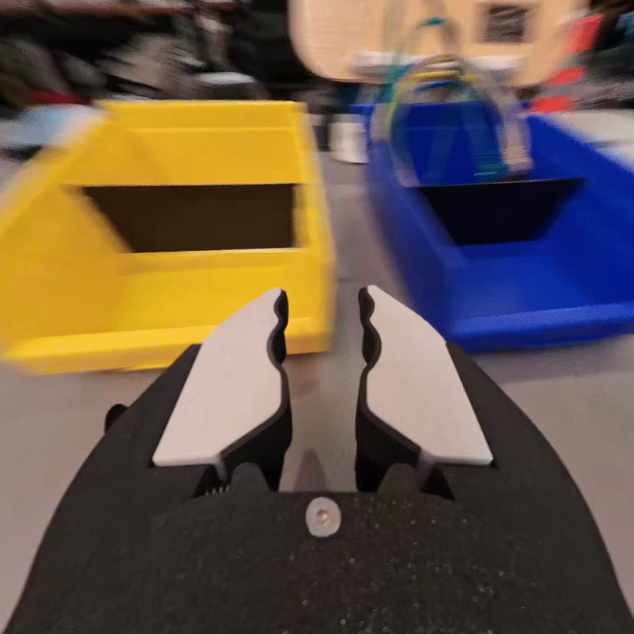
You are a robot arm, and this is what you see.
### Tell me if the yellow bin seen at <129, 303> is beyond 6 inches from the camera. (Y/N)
Y

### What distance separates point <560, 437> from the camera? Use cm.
20 centimetres

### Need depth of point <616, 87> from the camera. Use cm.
286 centimetres

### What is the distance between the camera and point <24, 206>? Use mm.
213 millimetres

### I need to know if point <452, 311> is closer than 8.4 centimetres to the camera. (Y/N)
N

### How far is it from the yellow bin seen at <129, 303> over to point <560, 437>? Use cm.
37 centimetres

